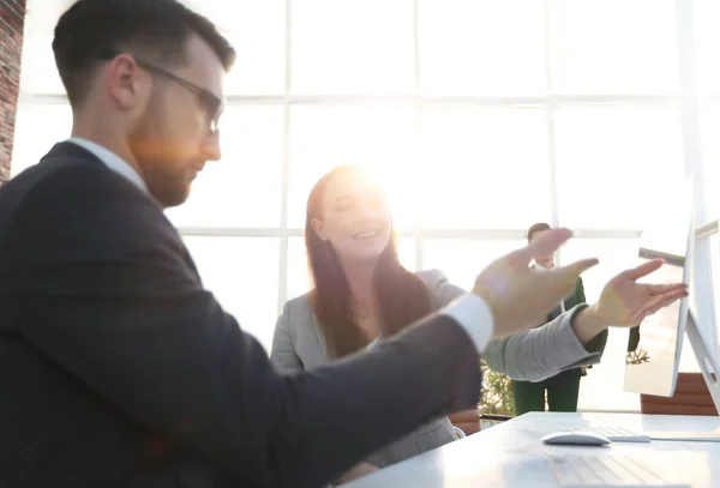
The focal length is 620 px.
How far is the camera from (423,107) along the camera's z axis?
18.7 feet

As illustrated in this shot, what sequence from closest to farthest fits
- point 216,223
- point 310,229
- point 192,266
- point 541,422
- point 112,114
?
point 192,266
point 112,114
point 541,422
point 310,229
point 216,223

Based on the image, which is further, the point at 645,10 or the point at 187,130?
the point at 645,10

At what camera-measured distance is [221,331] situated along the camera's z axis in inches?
20.9

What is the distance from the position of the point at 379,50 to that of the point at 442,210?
63.3 inches

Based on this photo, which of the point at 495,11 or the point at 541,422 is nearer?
the point at 541,422

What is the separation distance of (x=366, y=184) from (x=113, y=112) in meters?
1.19

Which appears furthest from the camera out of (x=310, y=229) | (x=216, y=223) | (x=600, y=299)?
(x=216, y=223)

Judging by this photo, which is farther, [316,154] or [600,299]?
[316,154]

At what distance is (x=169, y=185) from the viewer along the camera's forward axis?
0.76 meters

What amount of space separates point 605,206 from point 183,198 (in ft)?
17.2

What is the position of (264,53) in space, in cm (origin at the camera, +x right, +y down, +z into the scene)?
(-90, -180, 583)

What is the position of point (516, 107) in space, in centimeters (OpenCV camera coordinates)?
(144, -126, 569)

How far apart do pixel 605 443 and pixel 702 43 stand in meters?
5.77

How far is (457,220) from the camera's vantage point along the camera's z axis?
218 inches

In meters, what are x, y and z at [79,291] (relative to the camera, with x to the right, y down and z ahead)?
(-0.24, 0.04, 0.52)

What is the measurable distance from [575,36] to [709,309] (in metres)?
2.72

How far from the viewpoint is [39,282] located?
0.53 m

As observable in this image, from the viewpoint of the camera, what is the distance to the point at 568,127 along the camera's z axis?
18.6 ft

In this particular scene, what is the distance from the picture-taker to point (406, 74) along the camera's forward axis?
226 inches

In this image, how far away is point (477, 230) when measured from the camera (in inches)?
217

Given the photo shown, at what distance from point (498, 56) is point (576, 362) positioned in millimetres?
4850

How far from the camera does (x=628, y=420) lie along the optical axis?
164 centimetres
